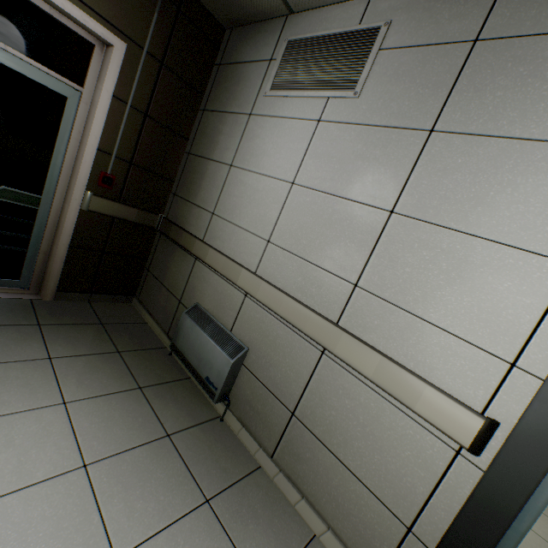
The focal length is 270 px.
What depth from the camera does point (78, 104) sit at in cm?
249

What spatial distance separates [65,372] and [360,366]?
2.11 metres

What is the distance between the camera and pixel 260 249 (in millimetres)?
2250

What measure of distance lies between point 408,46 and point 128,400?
120 inches

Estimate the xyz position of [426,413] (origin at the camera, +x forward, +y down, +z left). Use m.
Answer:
(1.36, 0.70, -0.76)

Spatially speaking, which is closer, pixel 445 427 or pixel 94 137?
pixel 445 427

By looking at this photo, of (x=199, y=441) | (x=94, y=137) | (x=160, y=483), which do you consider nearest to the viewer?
(x=160, y=483)

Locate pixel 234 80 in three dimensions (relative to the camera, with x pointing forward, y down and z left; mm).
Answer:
(2756, -1942, 400)

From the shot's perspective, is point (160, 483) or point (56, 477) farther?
point (160, 483)

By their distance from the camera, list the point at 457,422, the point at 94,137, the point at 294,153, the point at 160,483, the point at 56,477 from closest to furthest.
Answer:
the point at 457,422
the point at 56,477
the point at 160,483
the point at 294,153
the point at 94,137

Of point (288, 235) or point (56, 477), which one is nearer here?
point (56, 477)

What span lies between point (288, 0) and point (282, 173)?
55.1 inches

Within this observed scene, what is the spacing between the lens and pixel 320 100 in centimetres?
206

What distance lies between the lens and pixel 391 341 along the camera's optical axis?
5.08 feet

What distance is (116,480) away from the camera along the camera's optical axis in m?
1.50

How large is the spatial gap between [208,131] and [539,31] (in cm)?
257

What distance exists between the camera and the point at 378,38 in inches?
71.2

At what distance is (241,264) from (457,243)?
1553mm

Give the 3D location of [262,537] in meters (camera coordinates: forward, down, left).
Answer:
(1.53, 1.47, 0.06)

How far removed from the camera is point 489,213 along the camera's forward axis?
1344 mm

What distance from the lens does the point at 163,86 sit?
276 cm

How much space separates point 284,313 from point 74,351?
1800 millimetres

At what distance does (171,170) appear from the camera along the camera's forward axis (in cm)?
316
